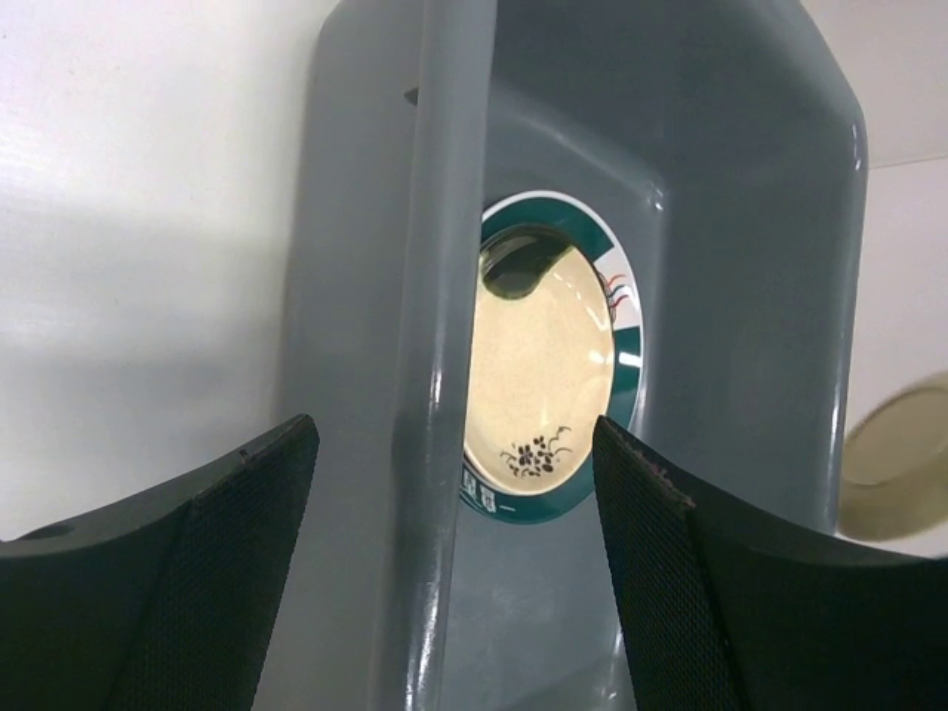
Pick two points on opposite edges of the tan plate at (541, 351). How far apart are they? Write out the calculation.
Actual span ≈ 13.2 cm
Edges: (531, 496), (550, 268)
Apparent span = sqrt((550 - 531)^2 + (496 - 268)^2) = 229 px
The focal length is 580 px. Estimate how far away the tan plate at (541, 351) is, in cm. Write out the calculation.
Depth = focal length * actual span / apparent span = 580 * 13.2 / 229 = 33.4 cm
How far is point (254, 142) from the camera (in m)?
0.255
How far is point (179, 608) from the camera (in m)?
0.082
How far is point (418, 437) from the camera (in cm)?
14.8
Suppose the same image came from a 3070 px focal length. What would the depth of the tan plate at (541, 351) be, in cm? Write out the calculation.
Depth = focal length * actual span / apparent span = 3070 * 13.2 / 229 = 177.0 cm
